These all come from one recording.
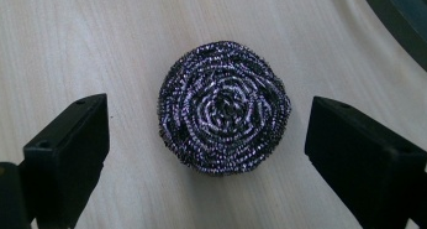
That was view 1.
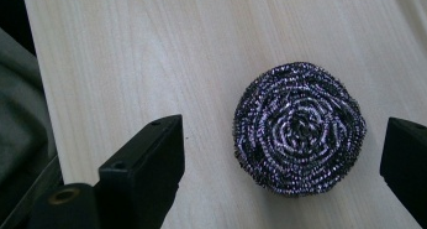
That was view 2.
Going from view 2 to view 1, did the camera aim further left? No
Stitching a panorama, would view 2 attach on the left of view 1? Yes
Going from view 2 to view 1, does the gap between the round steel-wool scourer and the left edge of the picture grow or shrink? Shrink
